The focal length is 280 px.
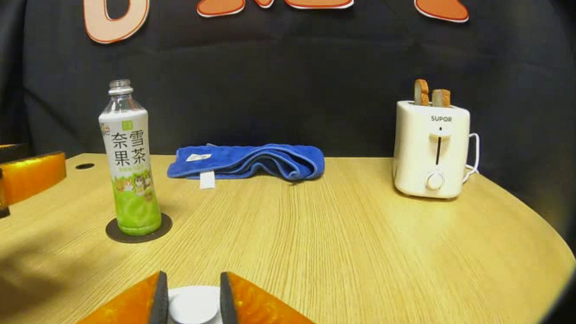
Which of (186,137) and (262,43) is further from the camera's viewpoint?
(186,137)

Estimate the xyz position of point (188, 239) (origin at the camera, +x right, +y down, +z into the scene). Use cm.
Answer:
(-10.9, 10.3, 29.4)

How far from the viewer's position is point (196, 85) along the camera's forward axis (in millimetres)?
623

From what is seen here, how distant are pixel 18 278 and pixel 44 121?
86.3cm

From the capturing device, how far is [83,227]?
0.949ft

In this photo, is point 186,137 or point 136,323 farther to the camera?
point 186,137

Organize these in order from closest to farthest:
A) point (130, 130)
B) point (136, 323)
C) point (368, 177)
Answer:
point (136, 323), point (130, 130), point (368, 177)

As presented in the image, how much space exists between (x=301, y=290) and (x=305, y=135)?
18.12 inches

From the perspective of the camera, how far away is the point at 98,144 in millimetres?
706

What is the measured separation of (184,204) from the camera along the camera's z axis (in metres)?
0.392

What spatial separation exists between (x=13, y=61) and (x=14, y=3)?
0.308m

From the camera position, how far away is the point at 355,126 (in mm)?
612

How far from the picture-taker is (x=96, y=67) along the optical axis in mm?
629

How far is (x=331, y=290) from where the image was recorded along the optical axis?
21.9 cm

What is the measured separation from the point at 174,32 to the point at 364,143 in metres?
0.551

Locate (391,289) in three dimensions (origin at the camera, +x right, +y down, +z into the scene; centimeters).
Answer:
(10.4, 12.4, 21.4)

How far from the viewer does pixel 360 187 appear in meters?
0.469
